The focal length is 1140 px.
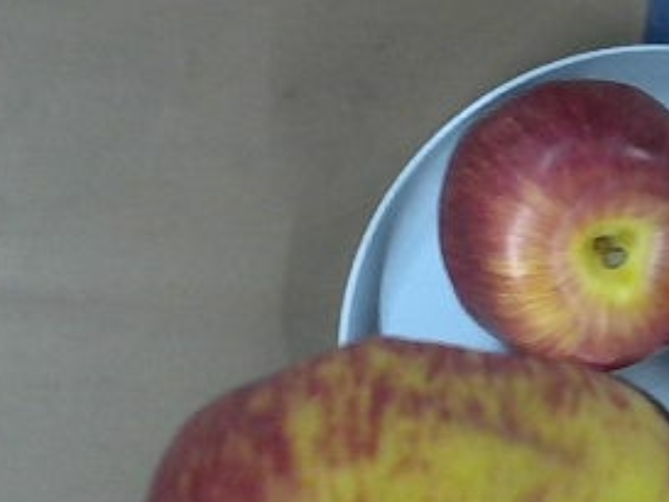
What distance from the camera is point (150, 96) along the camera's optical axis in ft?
1.118

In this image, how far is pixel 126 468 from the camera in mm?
369

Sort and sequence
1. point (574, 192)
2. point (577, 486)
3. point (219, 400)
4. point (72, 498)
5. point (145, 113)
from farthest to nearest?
1. point (72, 498)
2. point (145, 113)
3. point (574, 192)
4. point (219, 400)
5. point (577, 486)

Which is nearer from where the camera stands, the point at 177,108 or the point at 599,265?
the point at 599,265

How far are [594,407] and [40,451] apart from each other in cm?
27.7

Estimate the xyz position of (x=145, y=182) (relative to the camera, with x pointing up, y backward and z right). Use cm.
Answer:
(2.1, -34.7, -5.8)

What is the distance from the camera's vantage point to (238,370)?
36.3 cm

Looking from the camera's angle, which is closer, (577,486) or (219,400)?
(577,486)

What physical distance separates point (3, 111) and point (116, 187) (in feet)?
0.133

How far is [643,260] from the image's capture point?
0.952 ft

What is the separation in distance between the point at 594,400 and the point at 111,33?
246 mm

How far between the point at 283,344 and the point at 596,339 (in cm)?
10.7

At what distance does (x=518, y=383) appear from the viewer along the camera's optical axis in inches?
4.82

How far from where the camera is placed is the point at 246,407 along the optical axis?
0.125m

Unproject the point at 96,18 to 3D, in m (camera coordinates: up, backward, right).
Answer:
(0.069, -0.334, -0.071)

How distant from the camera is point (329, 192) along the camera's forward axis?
351 mm

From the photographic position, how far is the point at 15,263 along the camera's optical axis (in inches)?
13.82

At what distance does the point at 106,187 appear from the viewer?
0.347 metres

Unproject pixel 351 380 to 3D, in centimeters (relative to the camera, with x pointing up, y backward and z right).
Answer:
(-1.4, -12.2, 0.2)

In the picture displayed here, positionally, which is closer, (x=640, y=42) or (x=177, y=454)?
(x=177, y=454)

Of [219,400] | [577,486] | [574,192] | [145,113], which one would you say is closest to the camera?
[577,486]

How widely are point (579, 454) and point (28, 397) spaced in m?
0.276
